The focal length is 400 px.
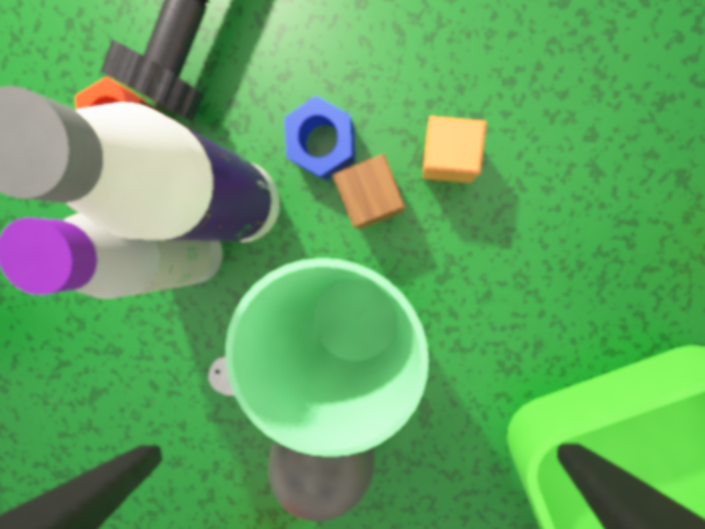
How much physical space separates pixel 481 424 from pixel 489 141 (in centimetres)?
18.9

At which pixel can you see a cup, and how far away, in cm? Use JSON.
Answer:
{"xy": [326, 357], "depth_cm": 25.9}

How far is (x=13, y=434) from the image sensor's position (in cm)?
31.0

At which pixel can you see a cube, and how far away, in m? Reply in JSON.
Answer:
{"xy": [370, 192], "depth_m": 0.232}

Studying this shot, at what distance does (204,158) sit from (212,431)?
201mm

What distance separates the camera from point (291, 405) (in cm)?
19.7

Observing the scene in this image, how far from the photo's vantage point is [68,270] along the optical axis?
0.554 ft

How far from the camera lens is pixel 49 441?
306 mm

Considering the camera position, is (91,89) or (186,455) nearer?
(91,89)

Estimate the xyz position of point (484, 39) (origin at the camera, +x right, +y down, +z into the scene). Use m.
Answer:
(0.083, -0.134, 0.249)

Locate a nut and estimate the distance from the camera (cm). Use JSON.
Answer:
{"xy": [307, 124], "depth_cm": 25.5}

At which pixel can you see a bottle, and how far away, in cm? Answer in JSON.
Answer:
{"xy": [118, 168], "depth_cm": 14.5}

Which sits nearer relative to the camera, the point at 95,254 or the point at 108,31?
the point at 95,254

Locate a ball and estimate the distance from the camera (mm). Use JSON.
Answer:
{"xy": [320, 481], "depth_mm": 208}

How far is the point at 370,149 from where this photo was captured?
262 millimetres

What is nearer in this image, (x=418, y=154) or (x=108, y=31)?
(x=418, y=154)

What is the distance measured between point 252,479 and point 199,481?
4.0 centimetres

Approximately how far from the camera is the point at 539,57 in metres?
0.244

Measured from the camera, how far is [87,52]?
286 mm

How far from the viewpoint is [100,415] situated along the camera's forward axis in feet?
0.981

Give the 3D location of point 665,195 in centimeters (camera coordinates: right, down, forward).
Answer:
(19.8, -4.3, 23.5)

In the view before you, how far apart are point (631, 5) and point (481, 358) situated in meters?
0.230

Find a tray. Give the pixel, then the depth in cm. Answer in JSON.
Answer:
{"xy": [688, 455], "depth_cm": 23.4}
